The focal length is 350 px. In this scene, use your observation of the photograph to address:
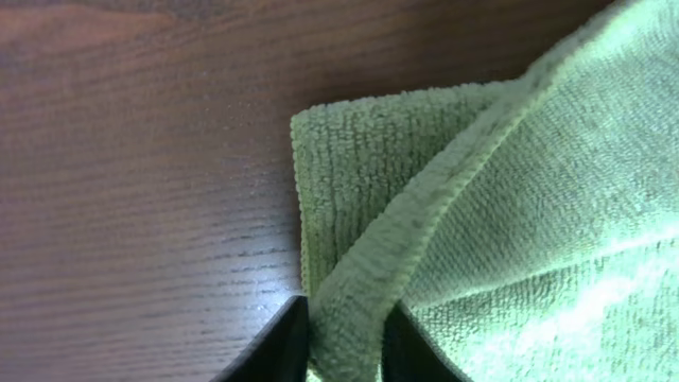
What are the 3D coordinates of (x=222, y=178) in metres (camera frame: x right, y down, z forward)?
(-0.041, -0.004, 0.119)

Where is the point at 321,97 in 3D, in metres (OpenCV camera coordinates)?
(-0.007, -0.031, 0.113)

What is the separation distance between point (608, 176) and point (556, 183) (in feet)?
0.049

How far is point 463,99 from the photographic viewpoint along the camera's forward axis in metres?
0.098

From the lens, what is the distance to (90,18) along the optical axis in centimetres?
11.4

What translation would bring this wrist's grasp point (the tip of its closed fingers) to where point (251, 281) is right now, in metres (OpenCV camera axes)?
(-0.031, -0.002, 0.027)

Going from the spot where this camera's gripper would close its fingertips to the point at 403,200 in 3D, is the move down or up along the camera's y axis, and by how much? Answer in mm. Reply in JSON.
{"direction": "up", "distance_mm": 31}

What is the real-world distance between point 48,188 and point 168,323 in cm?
6.5

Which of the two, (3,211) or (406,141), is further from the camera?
(3,211)

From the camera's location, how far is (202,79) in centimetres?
11.5

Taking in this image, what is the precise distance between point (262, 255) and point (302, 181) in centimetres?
3.7

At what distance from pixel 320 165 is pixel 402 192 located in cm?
2.4

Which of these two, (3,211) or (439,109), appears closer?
(439,109)

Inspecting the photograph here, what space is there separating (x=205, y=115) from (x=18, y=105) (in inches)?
2.64

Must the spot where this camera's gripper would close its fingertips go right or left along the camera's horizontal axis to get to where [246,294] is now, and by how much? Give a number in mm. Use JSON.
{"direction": "left", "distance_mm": 33}

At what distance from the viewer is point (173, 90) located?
0.116 metres

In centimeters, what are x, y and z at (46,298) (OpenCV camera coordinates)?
(-11.2, 4.0, 12.8)

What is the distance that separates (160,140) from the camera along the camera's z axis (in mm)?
118

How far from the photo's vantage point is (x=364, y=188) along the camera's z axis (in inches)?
3.93

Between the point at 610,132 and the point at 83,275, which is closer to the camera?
the point at 610,132

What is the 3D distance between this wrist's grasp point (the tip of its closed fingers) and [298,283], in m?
0.030

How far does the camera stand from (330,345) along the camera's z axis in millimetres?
79

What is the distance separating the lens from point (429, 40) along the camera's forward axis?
109 mm

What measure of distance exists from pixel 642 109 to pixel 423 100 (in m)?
0.063

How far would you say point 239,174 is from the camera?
118 mm
